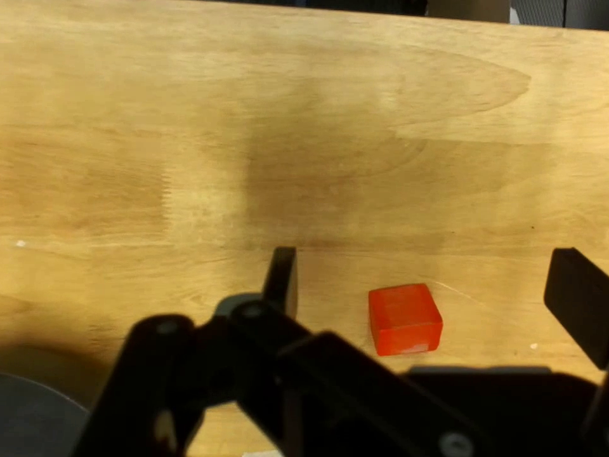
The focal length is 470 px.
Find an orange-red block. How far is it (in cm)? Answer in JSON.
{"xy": [405, 318], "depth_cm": 27.9}
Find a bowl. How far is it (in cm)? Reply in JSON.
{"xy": [2, 412], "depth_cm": 30.2}
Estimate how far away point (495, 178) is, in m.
0.305
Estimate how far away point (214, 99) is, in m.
0.280
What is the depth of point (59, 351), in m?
0.302
